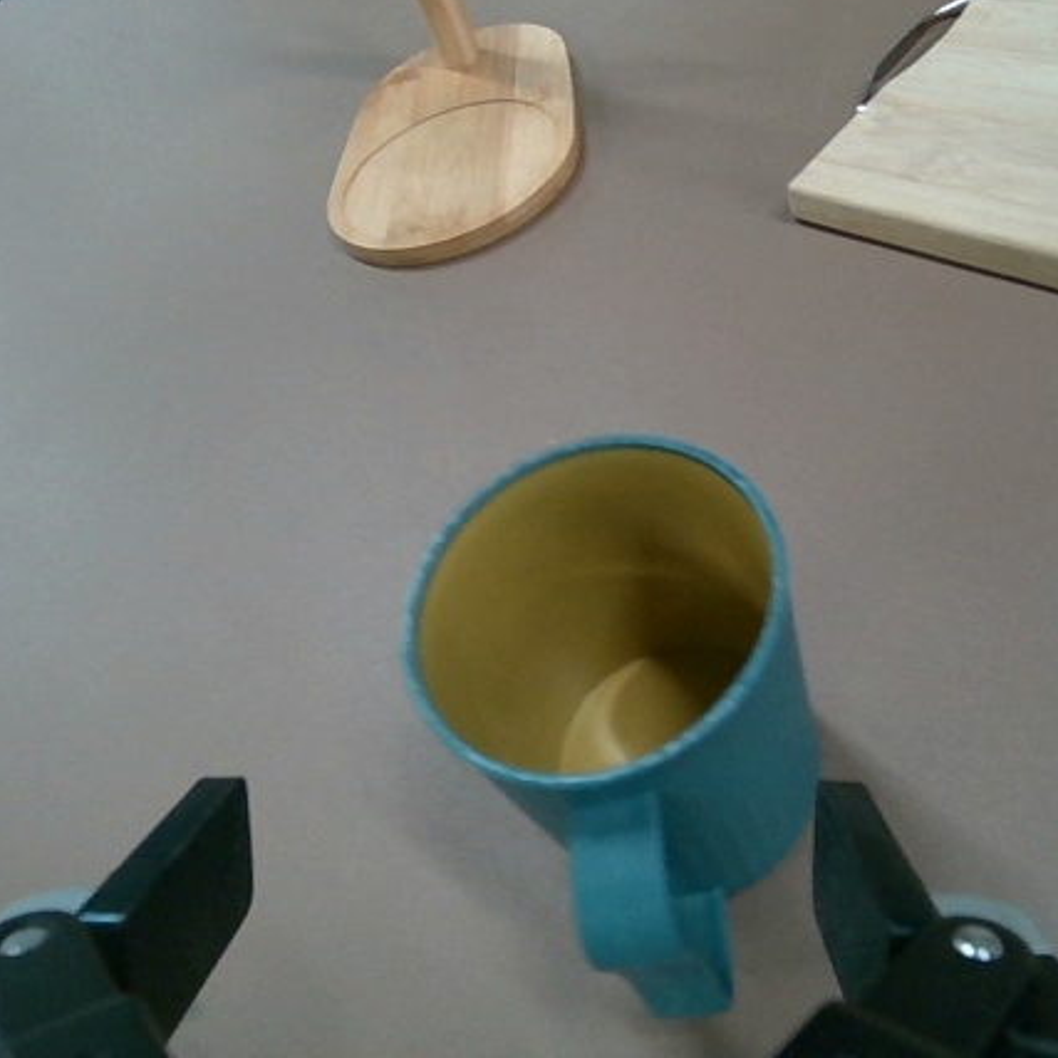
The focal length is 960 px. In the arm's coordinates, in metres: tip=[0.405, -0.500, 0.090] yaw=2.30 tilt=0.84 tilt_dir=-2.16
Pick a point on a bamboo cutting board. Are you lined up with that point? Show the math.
Bamboo cutting board: pixel (989, 159)
Where the gripper would land if lowered vertically: (554, 860)
Offset right in the picture ~ 0.153 m
Offset up in the picture ~ 0.273 m
Picture right, in the arm's axes = (cos(yaw), sin(yaw)) = (cos(2.30), sin(2.30)) = (-0.666, 0.746)
Picture up, in the arm's axes = (-sin(yaw), cos(yaw)) = (-0.746, -0.666)
Move = offset right * picture right + offset up * picture up = 0.153 * (-0.666, 0.746) + 0.273 * (-0.746, -0.666) = (-0.306, -0.068) m
Target = tip + move = (0.405, -0.500) + (-0.306, -0.068) = (0.099, -0.568) m
Distance to move = sqrt((-0.306)**2 + (-0.068)**2) = 0.313 m
Lined up (within 0.02 m)? 0.313 >= 0.02, so no
